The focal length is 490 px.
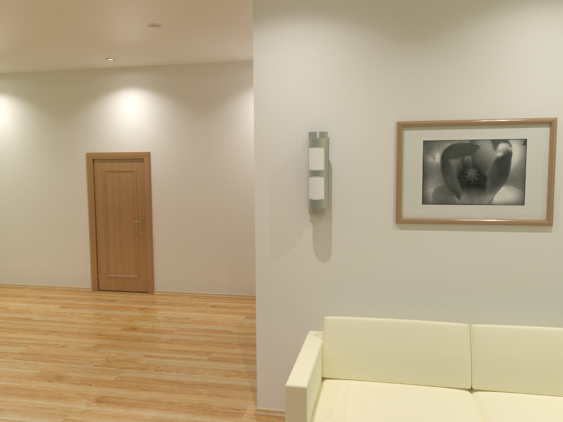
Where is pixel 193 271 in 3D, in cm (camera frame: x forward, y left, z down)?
(717, 130, 89)

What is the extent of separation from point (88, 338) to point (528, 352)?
174 inches

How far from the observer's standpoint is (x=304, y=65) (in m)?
3.42

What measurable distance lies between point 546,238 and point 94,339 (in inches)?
179

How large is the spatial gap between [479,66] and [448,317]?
5.58ft

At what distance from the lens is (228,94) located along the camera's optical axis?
6.83 m

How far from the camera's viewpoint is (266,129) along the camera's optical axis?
11.5ft

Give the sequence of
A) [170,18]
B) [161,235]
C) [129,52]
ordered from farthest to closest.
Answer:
[161,235]
[129,52]
[170,18]

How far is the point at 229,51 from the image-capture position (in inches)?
245

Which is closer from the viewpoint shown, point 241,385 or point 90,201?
point 241,385

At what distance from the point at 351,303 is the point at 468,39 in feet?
6.39

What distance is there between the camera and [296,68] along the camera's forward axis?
11.3 feet

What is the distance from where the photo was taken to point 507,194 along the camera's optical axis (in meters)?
3.23

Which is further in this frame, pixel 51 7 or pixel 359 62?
pixel 51 7

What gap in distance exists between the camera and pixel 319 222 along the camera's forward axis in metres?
3.49

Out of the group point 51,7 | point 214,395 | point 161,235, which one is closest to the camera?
point 214,395

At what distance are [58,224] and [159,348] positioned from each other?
349 cm

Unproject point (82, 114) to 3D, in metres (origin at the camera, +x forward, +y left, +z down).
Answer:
(7.30, 2.98, -1.44)

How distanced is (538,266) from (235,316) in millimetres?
3840

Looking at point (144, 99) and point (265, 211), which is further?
point (144, 99)

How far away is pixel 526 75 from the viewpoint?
3.14 meters

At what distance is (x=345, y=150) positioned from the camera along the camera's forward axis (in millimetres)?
3414

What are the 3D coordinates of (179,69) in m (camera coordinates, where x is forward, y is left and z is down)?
(6.94, 1.45, -2.01)
